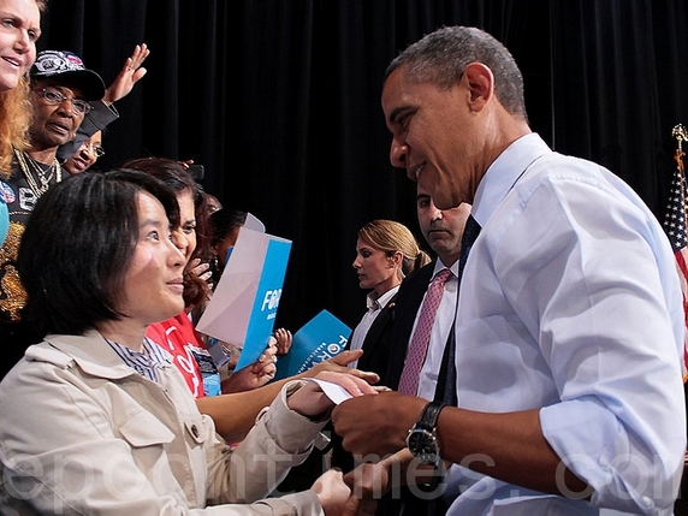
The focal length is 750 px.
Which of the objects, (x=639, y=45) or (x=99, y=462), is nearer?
(x=99, y=462)

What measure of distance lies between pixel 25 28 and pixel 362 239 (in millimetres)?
2614

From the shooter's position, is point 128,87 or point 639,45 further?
point 639,45

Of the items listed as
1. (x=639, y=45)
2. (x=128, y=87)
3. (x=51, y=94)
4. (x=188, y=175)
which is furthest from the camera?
(x=639, y=45)

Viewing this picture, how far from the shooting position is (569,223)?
0.99 m

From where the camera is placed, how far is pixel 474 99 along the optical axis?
4.19 ft

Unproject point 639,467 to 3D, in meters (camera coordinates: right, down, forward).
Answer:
(0.36, 0.25, 0.90)

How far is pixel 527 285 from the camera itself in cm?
102

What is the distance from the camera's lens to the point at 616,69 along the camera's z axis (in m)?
5.24

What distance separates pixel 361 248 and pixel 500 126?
3019 mm

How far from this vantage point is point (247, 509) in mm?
1245

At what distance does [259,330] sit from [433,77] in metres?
0.99

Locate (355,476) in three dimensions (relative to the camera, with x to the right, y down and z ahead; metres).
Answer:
(0.02, 0.43, 1.45)

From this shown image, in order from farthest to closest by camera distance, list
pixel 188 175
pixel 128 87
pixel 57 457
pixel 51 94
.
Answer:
pixel 128 87 > pixel 51 94 > pixel 188 175 > pixel 57 457

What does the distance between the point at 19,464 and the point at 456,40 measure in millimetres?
987

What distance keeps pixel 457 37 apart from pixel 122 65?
2967mm

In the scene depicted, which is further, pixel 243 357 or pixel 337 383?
pixel 243 357

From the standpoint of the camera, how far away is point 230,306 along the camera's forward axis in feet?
6.50

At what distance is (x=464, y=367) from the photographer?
3.70 feet

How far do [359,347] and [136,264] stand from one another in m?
2.77

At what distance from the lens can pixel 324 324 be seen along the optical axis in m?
2.47

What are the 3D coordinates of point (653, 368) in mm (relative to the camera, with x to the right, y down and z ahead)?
(375, 134, 900)

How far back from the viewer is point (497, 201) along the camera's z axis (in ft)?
3.91
